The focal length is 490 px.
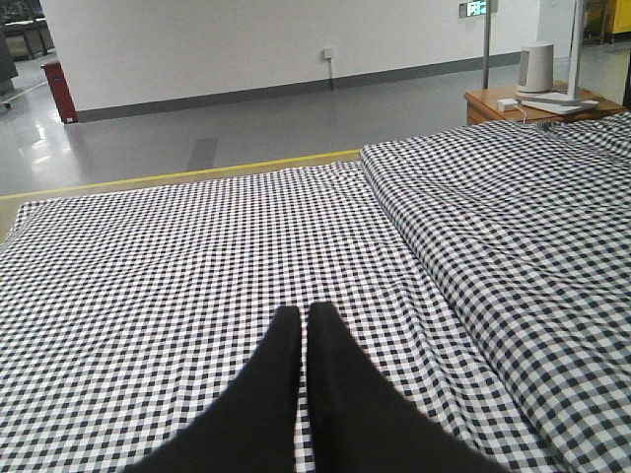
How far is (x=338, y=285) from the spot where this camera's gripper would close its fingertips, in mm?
800

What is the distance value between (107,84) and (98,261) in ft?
12.688

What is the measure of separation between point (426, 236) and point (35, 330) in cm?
73.9

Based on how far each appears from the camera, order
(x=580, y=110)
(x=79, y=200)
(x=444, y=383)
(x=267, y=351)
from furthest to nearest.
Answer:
1. (x=580, y=110)
2. (x=79, y=200)
3. (x=444, y=383)
4. (x=267, y=351)

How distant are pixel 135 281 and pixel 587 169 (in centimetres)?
96.2

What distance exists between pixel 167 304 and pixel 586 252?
71.9 cm

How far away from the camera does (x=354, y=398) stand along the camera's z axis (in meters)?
0.076

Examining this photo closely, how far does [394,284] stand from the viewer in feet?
2.918

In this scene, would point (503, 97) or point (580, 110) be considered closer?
point (580, 110)

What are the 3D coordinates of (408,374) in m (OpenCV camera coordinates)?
(0.149, 0.225, 0.694)

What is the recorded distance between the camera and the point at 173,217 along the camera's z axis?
50.28 inches

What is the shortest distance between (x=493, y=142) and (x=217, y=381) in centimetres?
90.8

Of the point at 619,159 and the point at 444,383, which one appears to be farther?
the point at 619,159

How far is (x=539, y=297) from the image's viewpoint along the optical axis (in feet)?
2.278

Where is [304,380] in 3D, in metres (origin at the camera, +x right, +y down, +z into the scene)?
(0.000, 0.034, 0.101)

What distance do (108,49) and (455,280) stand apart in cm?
435.9

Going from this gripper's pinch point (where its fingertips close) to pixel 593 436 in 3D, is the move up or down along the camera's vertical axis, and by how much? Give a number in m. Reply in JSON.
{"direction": "down", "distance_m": 0.197}

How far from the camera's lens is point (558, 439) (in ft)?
1.755

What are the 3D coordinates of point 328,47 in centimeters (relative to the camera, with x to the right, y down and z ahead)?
(23.6, -156.3, 453.1)

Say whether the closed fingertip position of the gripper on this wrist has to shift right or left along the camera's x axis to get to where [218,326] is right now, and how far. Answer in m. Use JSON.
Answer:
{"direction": "left", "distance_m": 0.146}

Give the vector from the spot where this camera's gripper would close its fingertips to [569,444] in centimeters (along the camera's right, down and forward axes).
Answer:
(28.2, 21.3, 40.1)

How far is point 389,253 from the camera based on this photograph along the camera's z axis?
0.986 metres

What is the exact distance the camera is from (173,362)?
772mm

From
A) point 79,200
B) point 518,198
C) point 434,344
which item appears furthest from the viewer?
point 79,200

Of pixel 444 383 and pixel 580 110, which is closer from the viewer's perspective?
pixel 444 383

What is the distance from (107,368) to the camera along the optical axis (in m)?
0.777

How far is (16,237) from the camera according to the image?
1263 mm
